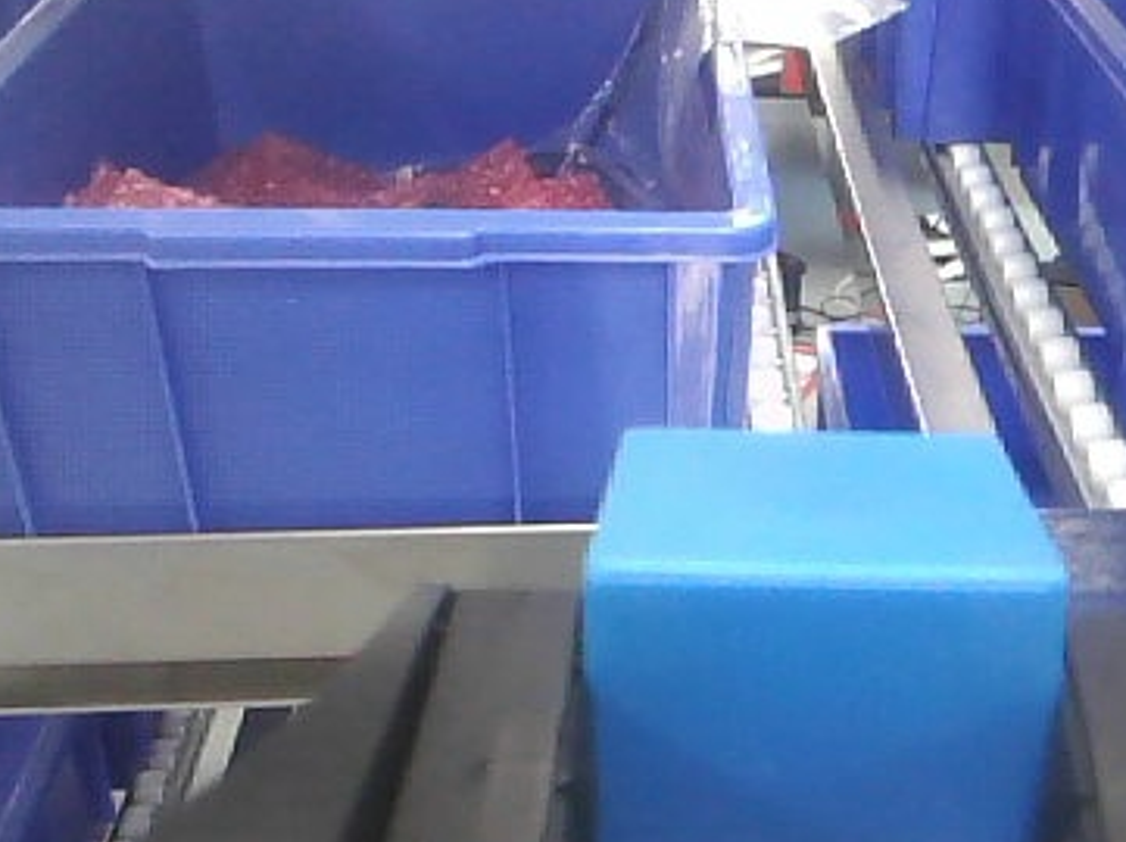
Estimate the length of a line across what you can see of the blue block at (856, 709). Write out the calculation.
Real size ≈ 3.2 cm
Edges: (597, 709), (1055, 709)
Size in pixels = 1055 − 597 = 458 px
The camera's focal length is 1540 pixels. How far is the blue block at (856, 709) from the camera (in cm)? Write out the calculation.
Distance = focal length × real size ÷ size in pixels = 1540 × 3.2 ÷ 458 = 10.8 cm
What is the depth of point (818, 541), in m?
0.107
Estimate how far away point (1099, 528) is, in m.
0.659
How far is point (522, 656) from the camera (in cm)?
10.5
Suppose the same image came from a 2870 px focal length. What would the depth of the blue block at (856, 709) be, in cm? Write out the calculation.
Distance = focal length × real size ÷ size in pixels = 2870 × 3.2 ÷ 458 = 20.1 cm
